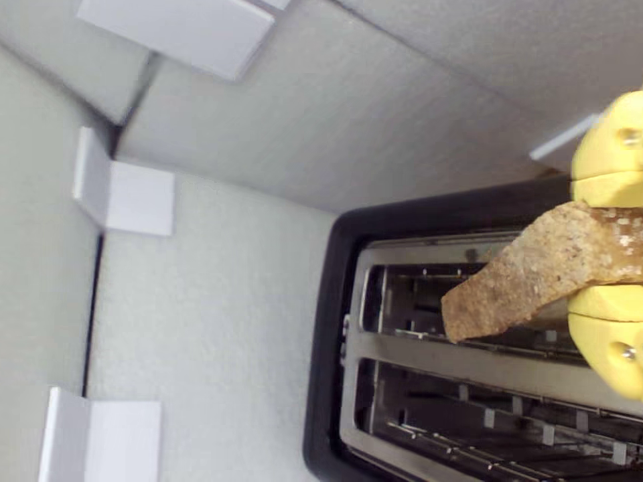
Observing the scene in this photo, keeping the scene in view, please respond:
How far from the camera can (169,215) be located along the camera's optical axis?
0.483 m

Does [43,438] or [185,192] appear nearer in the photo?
[43,438]

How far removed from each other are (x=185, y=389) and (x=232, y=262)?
5.36 inches

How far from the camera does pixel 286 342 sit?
1.635 feet

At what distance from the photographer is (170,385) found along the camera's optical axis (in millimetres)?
419

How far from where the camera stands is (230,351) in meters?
0.462

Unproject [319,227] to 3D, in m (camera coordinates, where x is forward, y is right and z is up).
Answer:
(0.585, -0.002, 0.016)

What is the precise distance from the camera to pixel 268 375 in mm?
473

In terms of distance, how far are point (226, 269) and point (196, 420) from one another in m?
0.148

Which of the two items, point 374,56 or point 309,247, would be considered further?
point 309,247

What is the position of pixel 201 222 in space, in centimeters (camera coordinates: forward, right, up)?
(50.3, -12.2, 1.9)

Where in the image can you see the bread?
[551,274]

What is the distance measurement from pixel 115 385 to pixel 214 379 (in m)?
0.085

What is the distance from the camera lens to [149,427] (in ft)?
1.282

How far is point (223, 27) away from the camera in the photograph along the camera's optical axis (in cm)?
34.7

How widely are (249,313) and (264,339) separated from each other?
3.0cm

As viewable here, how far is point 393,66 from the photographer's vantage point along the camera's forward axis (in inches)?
15.25

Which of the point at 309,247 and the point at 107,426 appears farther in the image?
the point at 309,247
